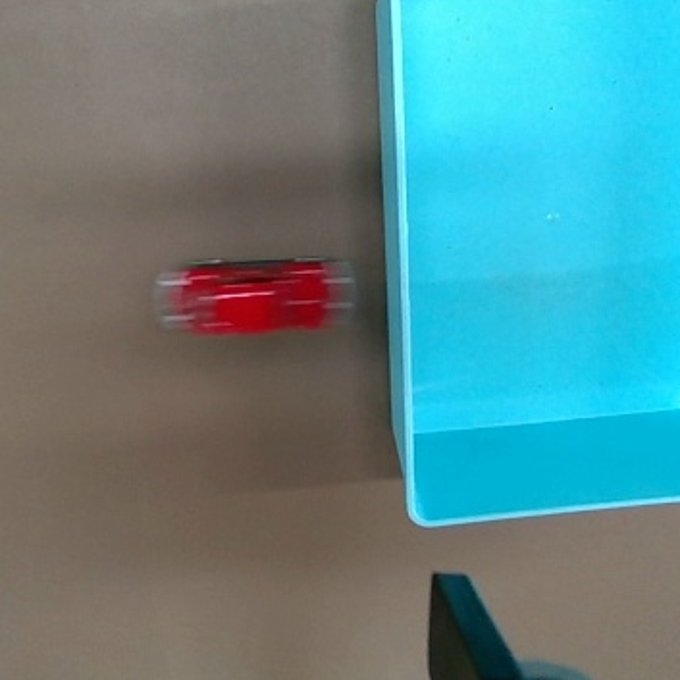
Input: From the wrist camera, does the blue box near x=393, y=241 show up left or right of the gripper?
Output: Should be right.
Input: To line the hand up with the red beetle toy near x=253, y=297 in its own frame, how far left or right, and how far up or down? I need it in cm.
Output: Move 0.5 centimeters right and 3.9 centimeters up.
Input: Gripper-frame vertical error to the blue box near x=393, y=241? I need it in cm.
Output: Move 7.4 centimeters up.
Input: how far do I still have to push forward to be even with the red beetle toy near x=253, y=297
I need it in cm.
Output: Estimated 31.1 centimeters.
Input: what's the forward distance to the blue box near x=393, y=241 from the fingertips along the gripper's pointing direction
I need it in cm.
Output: That'd be 28.4 centimeters.
